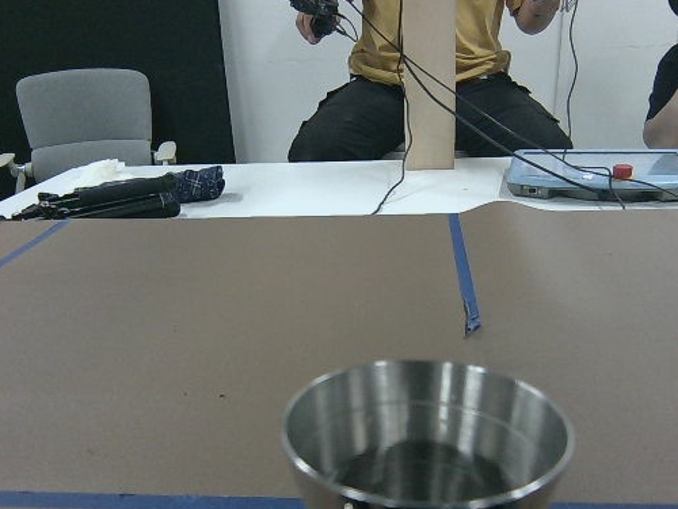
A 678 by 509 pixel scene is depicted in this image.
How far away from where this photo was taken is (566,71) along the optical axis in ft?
7.69

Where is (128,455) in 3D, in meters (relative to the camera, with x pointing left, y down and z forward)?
(0.102, 0.098, 0.307)

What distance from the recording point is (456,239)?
0.56m

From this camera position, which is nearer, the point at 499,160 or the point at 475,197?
the point at 475,197

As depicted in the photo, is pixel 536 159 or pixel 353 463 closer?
pixel 353 463

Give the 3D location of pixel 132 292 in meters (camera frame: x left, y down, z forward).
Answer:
(0.159, 0.029, 0.491)

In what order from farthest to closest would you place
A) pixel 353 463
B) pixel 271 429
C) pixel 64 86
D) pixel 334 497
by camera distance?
pixel 64 86, pixel 271 429, pixel 353 463, pixel 334 497

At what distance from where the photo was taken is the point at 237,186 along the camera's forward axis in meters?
1.18

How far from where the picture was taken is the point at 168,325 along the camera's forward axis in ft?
1.43

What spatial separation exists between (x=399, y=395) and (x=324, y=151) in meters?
1.18

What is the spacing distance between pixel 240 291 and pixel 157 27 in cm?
202.6

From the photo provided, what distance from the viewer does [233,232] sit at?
608mm

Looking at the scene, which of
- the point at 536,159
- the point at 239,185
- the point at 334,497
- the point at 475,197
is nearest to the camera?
the point at 334,497

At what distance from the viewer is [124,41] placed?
2.27 m

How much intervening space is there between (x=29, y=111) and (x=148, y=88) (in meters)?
0.40

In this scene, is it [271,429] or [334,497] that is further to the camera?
[271,429]

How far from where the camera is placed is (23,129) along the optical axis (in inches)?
93.95

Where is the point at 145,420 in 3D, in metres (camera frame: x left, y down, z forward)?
(0.102, 0.087, 0.334)

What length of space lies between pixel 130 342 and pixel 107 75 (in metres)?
2.05

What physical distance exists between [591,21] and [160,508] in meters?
2.43

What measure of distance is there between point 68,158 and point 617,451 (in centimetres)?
227.5

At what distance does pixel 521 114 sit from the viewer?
4.592 feet

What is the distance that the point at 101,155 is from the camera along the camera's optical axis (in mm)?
2266
